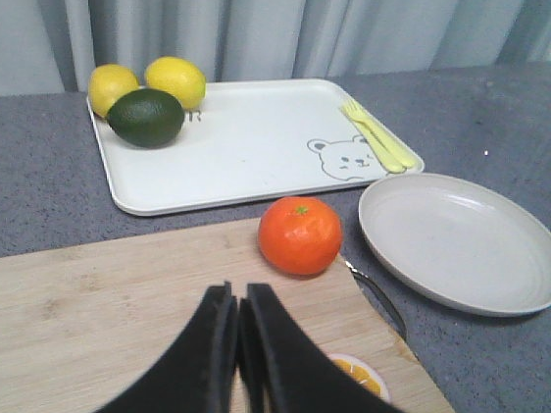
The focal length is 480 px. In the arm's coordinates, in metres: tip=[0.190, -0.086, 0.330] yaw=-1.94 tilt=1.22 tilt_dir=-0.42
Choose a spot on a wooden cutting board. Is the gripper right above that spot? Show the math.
Wooden cutting board: pixel (39, 335)
Where the gripper would land: below the picture
Error right in the picture ≈ -0.100 m
Error up in the picture ≈ 0.131 m
Picture right, in the arm's axes = (cos(yaw), sin(yaw)) = (cos(-1.94), sin(-1.94)) = (-0.361, -0.933)
Picture up, in the arm's axes = (-sin(yaw), cos(yaw)) = (0.933, -0.361)
Move = error right × picture right + error up × picture up = -0.100 × (-0.361, -0.933) + 0.131 × (0.933, -0.361) = (0.158, 0.046) m
Target = tip + move = (0.190, -0.086) + (0.158, 0.046) = (0.348, -0.040) m
Length of the move = √(0.158² + 0.046²) = 0.165 m
Lined up (within 0.02 m)? 0.165 ≥ 0.02, so no
